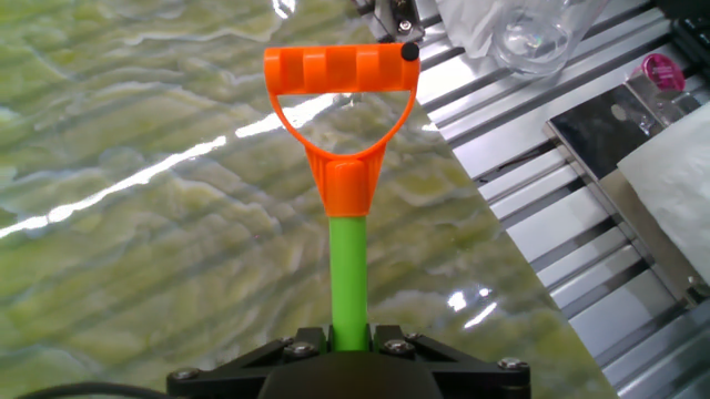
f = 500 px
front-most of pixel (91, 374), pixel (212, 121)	pixel (91, 374)
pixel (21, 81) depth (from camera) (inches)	16.4
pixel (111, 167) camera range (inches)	15.5
